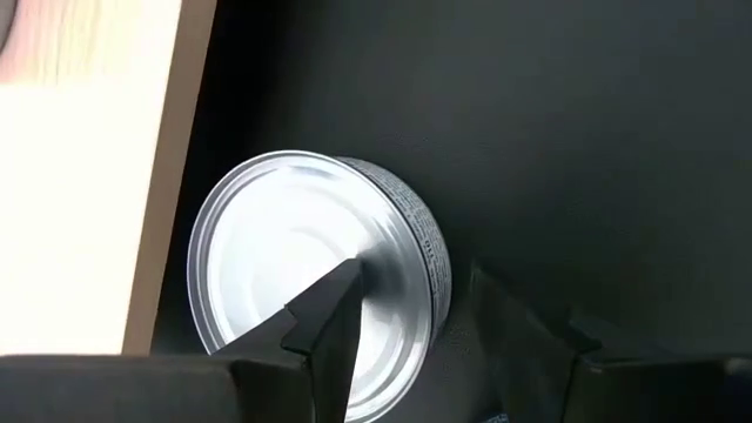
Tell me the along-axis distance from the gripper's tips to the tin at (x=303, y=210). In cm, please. 1.2 cm.
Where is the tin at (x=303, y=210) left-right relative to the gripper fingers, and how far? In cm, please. 3.3 cm left.
